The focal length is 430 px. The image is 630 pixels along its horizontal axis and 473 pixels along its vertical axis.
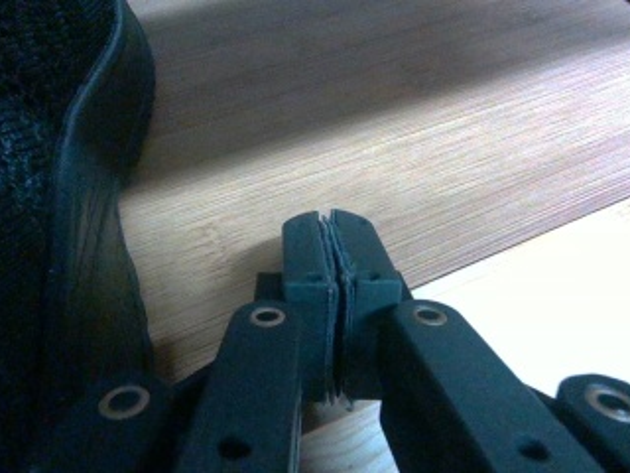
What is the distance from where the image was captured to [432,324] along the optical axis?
0.069 meters

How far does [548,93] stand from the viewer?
0.157m

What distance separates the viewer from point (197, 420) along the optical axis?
4.9 cm

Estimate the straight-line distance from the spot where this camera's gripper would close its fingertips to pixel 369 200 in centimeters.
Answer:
2.8

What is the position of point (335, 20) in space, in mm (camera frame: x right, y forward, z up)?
(8, 178, 89)

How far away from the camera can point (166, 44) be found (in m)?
0.168

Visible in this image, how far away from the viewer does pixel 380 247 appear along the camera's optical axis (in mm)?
86

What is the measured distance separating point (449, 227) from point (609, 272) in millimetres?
43

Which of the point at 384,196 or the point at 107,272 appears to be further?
the point at 384,196

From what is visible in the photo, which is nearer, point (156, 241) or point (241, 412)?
point (241, 412)

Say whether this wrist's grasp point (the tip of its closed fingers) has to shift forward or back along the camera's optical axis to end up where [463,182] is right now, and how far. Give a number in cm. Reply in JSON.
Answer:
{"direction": "forward", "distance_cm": 2.0}

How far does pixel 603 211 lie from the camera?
0.423ft

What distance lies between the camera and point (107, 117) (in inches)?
4.39

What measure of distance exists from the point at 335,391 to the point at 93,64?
10.1 cm

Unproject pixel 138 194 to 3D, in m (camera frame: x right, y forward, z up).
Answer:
(-0.054, 0.127, 0.013)

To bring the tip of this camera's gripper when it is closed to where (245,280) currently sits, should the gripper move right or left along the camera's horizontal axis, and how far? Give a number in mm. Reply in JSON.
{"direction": "left", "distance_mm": 20}

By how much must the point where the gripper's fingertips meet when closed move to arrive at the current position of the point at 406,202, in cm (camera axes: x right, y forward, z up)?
(2.6, 1.6, 1.8)

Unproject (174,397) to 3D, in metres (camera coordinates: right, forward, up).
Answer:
(-0.019, 0.055, -0.021)

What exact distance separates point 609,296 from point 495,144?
0.056 meters

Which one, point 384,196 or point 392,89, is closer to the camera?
point 384,196

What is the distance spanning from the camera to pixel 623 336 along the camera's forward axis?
0.112m

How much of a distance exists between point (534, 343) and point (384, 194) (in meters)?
0.056

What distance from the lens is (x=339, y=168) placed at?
0.135 m

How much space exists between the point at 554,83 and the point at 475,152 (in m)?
0.049

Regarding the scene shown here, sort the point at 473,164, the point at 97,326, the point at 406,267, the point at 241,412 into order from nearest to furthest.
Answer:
the point at 241,412
the point at 97,326
the point at 406,267
the point at 473,164

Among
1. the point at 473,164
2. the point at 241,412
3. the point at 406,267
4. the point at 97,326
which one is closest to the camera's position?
the point at 241,412

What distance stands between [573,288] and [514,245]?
0.018 m
